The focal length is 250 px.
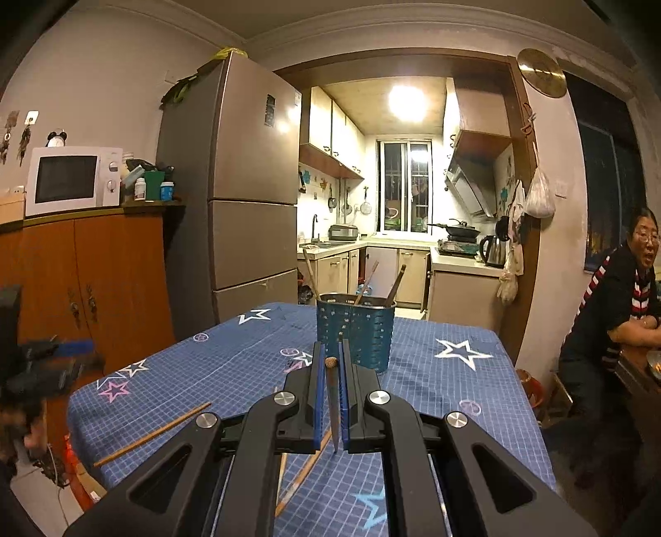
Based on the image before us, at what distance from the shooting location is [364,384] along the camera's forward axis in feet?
0.31

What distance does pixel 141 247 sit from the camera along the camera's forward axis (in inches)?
31.48

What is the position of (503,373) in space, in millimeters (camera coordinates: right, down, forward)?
(364, 193, 416)

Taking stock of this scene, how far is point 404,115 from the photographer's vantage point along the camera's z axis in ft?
7.86

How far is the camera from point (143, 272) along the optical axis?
82.0 cm

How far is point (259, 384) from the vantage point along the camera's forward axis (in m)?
0.43

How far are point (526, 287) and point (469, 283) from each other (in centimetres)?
39.0

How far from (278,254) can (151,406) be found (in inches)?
38.74

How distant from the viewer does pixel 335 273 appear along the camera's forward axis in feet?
7.08

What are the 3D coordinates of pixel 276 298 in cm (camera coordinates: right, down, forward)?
(-26.4, 8.5, 124.6)

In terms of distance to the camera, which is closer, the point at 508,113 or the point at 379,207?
the point at 508,113

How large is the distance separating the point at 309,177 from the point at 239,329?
94.47 inches

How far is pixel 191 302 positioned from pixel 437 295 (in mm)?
1385

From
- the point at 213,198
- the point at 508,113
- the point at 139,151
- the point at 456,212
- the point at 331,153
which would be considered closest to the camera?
the point at 213,198

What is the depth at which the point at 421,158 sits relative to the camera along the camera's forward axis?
3.10 metres

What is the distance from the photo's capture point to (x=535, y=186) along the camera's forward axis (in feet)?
2.92

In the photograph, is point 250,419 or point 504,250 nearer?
point 250,419
